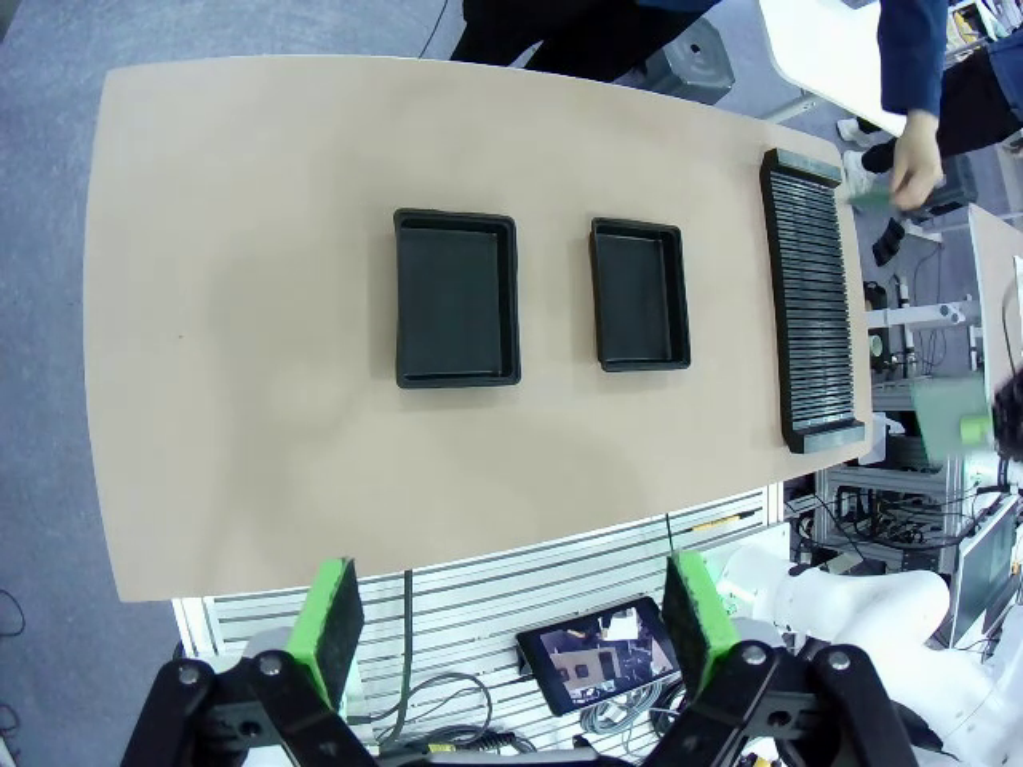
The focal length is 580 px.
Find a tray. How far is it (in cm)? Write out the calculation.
Pixel: (456, 256)
Edge pixels: (399, 299), (516, 297)
Apparent span = sqrt((516 - 399)^2 + (299 - 297)^2) = 117 px
True span: about 12.9 cm
Distance from the camera = focal length * true span / apparent span = 580 * 12.9 / 117 = 63.9 cm
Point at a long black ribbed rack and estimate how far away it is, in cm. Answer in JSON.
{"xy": [808, 270], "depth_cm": 83.5}
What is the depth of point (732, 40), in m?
1.990
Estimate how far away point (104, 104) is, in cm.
46.9
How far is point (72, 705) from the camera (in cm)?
109.9
